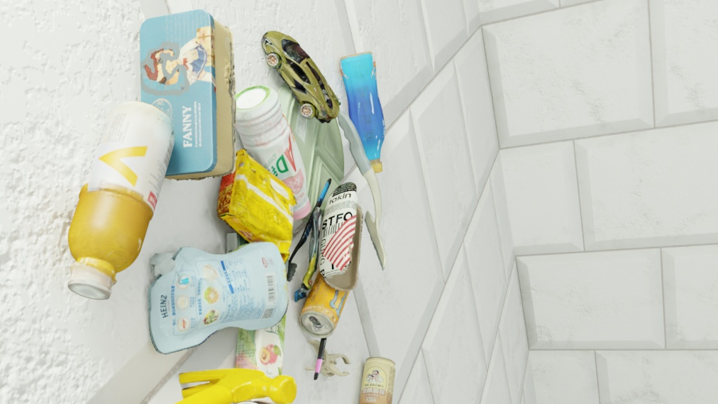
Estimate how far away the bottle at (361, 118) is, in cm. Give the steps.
Opposite edges: (356, 54), (376, 173)
Physical span ~ 22.3 cm
Span in pixels = sqrt((376 - 356)**2 + (173 - 54)**2) = 121 px
Focal length ~ 650 px
Depth = focal length * physical span / span in pixels = 650 * 22.3 / 121 = 119.8 cm
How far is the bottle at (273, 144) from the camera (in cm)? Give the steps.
Opposite edges: (247, 87), (298, 219)
Physical span ~ 19.3 cm
Span in pixels = sqrt((298 - 247)**2 + (219 - 87)**2) = 142 px
Depth = focal length * physical span / span in pixels = 650 * 19.3 / 142 = 88.3 cm
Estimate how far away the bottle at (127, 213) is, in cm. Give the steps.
Opposite edges: (149, 104), (82, 296)
Physical span ~ 18.8 cm
Span in pixels = sqrt((149 - 82)**2 + (296 - 104)**2) = 203 px
Depth = focal length * physical span / span in pixels = 650 * 18.8 / 203 = 60.2 cm
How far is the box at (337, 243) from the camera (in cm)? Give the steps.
Opposite edges: (345, 182), (337, 290)
Physical span ~ 16.6 cm
Span in pixels = sqrt((345 - 337)**2 + (290 - 182)**2) = 108 px
Depth = focal length * physical span / span in pixels = 650 * 16.6 / 108 = 99.9 cm
